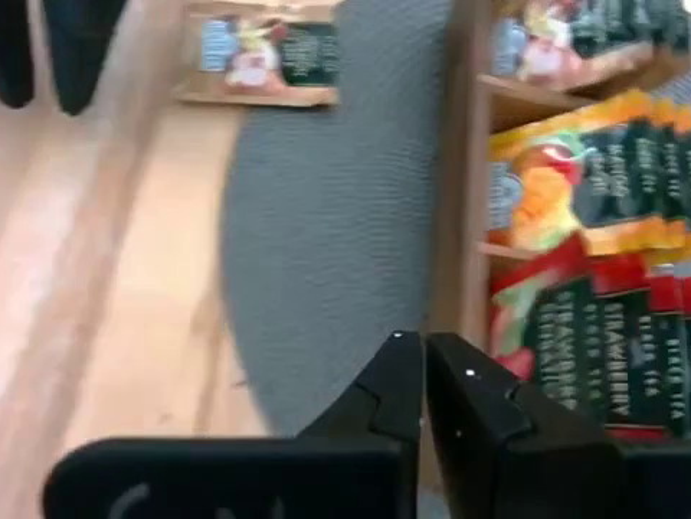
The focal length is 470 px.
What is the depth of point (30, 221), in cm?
18.7
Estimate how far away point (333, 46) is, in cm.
24.3
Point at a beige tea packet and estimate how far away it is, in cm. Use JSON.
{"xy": [261, 45], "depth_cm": 23.6}
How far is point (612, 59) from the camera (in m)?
0.179
